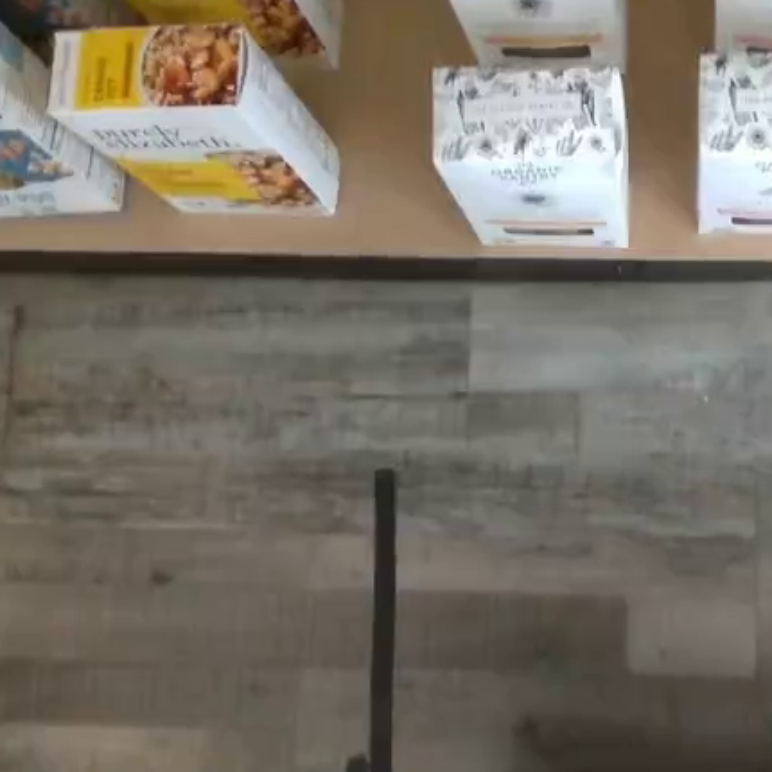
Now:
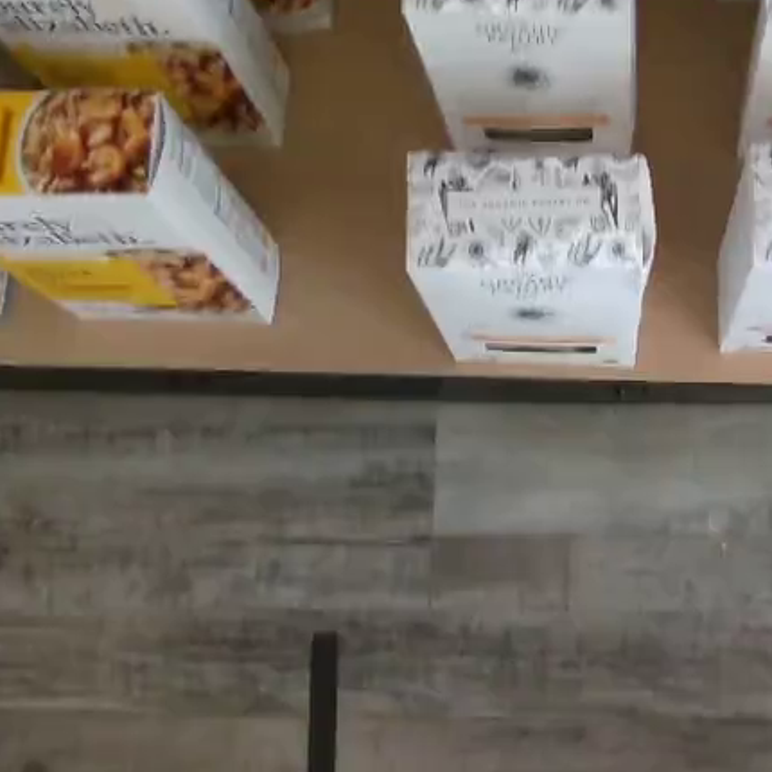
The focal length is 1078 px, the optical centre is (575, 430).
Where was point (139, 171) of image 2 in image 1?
[230, 87]
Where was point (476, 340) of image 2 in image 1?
[495, 224]
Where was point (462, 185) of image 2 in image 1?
[474, 94]
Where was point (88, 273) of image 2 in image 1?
[191, 172]
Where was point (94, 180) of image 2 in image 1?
[196, 95]
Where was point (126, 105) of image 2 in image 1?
[218, 35]
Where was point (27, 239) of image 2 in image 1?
[146, 144]
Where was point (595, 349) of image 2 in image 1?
[592, 231]
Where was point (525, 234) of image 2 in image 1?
[523, 131]
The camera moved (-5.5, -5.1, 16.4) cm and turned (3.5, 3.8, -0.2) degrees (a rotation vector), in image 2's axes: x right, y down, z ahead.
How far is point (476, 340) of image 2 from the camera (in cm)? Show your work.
Same point in image 1: (495, 224)
Lens distortion: small
With the camera's turn undone = (495, 224) rotated by (-3.5, -3.8, 0.2) degrees = (424, 290)
Shift in x = 424 - 476 = -52 px
Pixels from centre = 424 - 575 = -151 px
Depth = (focal length * move right - pixels from centre * move ahead) / shift = (1078 * (-5.5) - (-151) * 16.4) / (-52) = (-5929 - (-2476.4)) / (-52) = -3452.6 / (-52) = 66.4 cm
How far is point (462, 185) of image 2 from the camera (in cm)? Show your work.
Same point in image 1: (474, 94)
Lens distortion: small
With the camera's turn undone = (474, 94) rotated by (-3.5, -3.8, 0.2) degrees = (405, 162)
Shift in x = 405 - 462 = -57 px
Pixels from centre = 405 - 575 = -170 px
Depth = (focal length * move right - pixels from centre * move ahead) / shift = (1078 * (-5.5) - (-170) * 16.4) / (-57) = (-5929 - (-2788)) / (-57) = -3141 / (-57) = 55.1 cm
